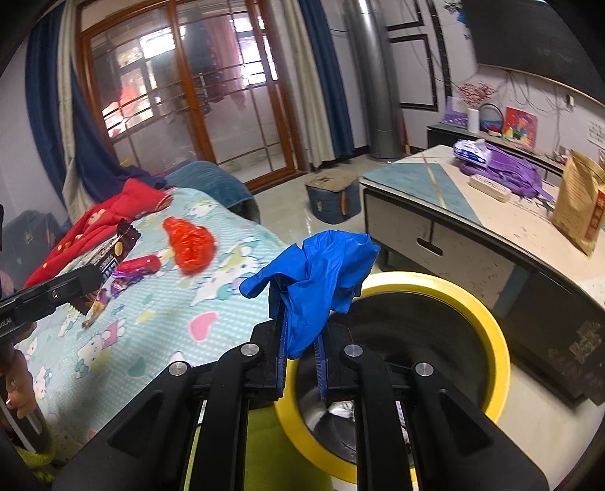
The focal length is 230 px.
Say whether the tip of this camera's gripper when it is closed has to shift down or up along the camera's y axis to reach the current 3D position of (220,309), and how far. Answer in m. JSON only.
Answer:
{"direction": "down", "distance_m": 0.029}

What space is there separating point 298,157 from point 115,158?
1.698 meters

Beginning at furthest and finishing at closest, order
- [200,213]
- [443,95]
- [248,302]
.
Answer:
[443,95] > [200,213] > [248,302]

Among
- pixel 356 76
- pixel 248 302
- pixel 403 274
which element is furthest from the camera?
pixel 356 76

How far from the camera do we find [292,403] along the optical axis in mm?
195

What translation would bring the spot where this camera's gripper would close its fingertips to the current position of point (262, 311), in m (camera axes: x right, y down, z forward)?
(-0.040, 0.029, 0.101)

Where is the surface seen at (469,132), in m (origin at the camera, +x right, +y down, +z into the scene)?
(1.249, -0.856, 1.222)

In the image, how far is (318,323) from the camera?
0.087m

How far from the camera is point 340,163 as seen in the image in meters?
2.192

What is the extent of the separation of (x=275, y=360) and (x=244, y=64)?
2.257 meters

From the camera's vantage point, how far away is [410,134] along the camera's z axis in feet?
6.649

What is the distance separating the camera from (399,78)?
166.9cm

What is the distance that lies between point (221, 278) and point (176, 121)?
1841mm

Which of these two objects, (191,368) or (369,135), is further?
(369,135)

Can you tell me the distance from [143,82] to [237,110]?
90.4cm

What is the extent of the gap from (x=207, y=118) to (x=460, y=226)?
1.937 m

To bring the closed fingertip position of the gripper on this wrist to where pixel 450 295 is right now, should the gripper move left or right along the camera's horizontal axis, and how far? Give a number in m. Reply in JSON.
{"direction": "right", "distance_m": 0.195}

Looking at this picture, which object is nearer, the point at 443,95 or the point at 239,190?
the point at 239,190

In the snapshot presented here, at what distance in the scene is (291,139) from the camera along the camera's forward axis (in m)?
2.080

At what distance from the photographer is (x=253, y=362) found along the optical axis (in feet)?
0.236

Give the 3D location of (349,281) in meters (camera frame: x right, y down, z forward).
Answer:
(0.021, 0.014, 0.098)

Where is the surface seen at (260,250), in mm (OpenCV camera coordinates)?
(-54, 3, 309)

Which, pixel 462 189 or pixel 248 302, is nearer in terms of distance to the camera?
pixel 248 302

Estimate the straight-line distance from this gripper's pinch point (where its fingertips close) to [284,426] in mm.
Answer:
140

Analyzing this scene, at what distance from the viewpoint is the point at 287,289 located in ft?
0.330

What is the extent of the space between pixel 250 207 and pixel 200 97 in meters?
1.278

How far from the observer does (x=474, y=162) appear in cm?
65.6
